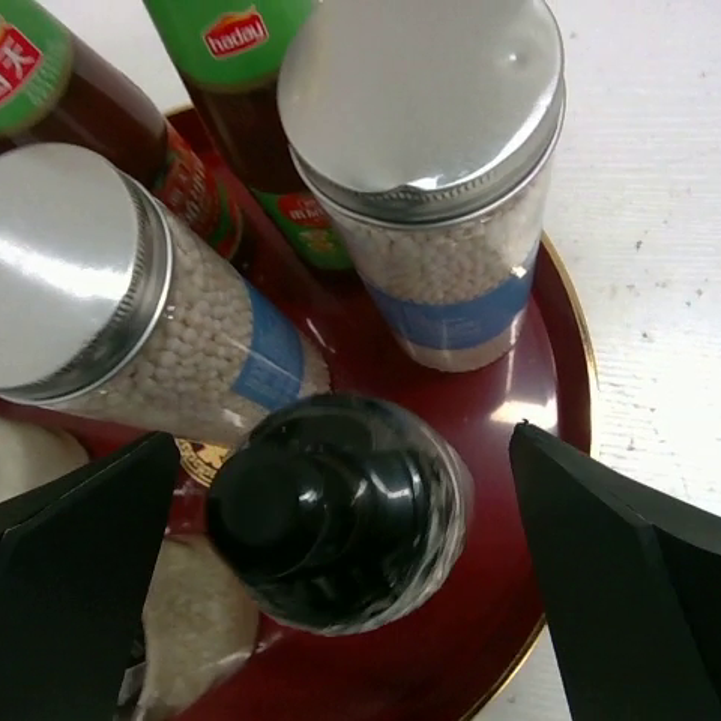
### The gripper needs to line up with the round dark-red tray @ (430,667); what side-to-side move does that take in centimetres? Positive means left.
-3.1

### How far are the tips of the gripper jaws from the silver-lidded shaker @ (63,293) in centimetres?
7.2

### Tell me the distance from the viewpoint to the round dark-red tray @ (430,667). I need it in centimetres.
22.7

